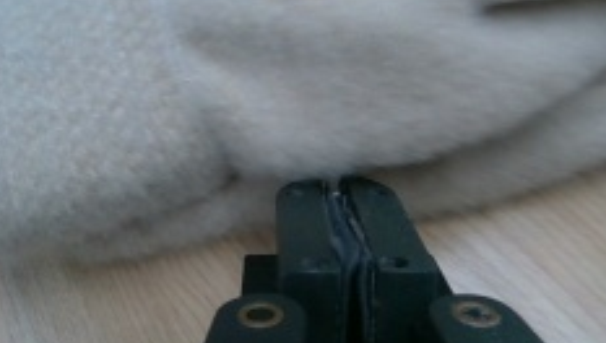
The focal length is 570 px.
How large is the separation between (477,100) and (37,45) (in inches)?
3.09

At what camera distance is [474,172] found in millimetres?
102

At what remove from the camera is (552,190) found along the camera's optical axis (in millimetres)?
104

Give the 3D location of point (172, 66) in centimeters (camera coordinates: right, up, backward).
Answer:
(-2.5, 2.0, -10.8)

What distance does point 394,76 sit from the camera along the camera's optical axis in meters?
0.090

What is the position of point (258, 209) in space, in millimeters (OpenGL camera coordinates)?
(-8, -7, -105)

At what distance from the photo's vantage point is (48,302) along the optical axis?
124 millimetres

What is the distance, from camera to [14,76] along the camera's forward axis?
10.7cm

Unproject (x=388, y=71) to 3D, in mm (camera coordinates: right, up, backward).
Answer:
(13, 16, -90)

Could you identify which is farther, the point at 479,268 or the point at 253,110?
the point at 479,268

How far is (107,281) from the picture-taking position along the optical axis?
0.126 metres

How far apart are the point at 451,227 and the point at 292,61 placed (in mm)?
41

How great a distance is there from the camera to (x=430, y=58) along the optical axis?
8.9 cm

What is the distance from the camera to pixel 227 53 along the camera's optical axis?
0.344 ft

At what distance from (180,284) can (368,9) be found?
0.212 ft

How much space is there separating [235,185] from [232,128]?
0.014m

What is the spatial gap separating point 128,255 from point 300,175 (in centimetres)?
5.0

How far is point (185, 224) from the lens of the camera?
105mm

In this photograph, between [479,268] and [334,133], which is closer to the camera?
[334,133]

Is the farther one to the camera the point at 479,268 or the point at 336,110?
the point at 479,268
